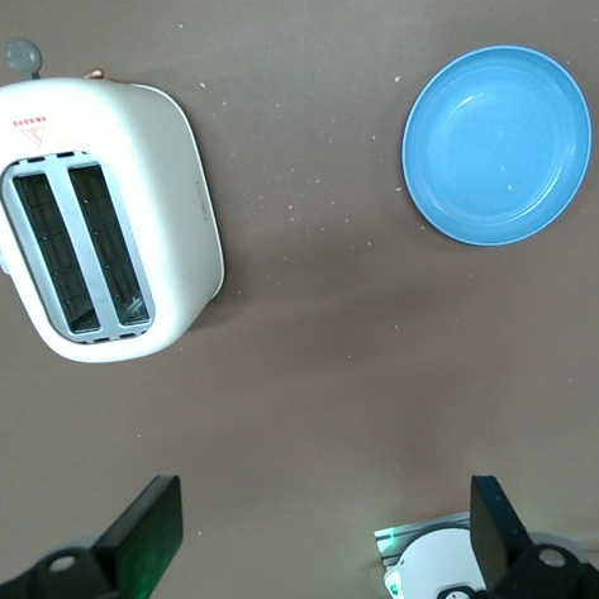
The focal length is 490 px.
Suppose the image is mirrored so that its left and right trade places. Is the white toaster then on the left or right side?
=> Right.
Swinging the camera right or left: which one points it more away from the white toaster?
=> Right.
